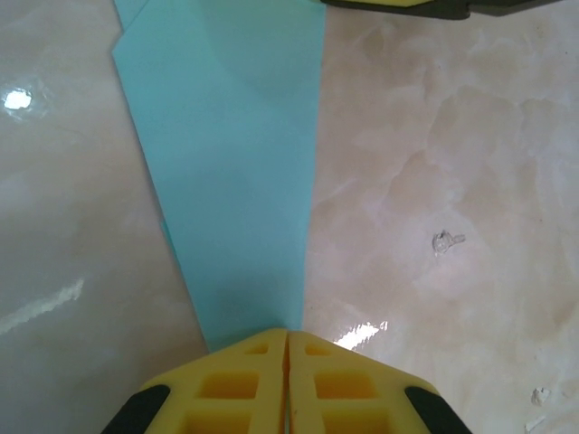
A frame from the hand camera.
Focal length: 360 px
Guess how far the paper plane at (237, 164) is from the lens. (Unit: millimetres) 92 mm
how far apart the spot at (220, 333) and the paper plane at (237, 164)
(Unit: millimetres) 43 mm
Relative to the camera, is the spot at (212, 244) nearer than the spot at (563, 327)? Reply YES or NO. YES
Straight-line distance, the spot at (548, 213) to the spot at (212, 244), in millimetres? 129 mm
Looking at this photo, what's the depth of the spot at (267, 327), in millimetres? 93 mm
